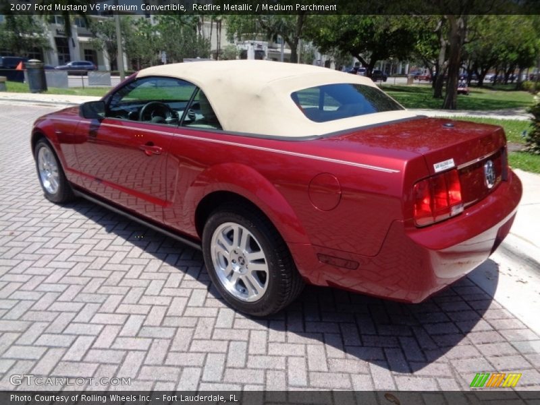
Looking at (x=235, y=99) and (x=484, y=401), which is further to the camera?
(x=235, y=99)

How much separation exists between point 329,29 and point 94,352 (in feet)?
103

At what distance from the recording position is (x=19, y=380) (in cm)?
237

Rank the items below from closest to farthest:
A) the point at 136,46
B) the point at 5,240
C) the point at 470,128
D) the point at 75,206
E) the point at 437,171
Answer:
the point at 437,171 < the point at 470,128 < the point at 5,240 < the point at 75,206 < the point at 136,46

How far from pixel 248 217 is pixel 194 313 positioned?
34.0 inches

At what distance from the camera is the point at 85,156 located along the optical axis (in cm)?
421

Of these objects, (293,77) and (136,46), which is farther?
(136,46)

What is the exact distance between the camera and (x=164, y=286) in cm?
335

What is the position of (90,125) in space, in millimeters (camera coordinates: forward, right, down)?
(4082, -1745, -750)

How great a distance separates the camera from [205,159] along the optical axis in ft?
9.44

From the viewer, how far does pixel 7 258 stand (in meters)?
3.81

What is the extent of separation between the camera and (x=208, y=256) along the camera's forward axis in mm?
3084

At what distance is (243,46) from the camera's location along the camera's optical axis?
63.0 m

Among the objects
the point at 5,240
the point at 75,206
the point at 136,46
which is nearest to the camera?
the point at 5,240

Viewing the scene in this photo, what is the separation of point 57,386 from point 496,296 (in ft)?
10.1

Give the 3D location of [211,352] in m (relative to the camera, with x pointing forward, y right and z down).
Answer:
(2.59, -0.36, 0.92)

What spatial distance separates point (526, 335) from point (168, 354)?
7.66 ft

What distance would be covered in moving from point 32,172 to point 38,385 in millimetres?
5306

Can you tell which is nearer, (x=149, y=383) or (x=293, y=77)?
(x=149, y=383)

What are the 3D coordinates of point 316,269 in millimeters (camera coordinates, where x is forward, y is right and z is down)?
(2447, 269, 391)

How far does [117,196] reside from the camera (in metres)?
3.93

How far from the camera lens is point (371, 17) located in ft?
64.5

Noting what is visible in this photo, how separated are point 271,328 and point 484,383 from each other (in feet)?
4.29
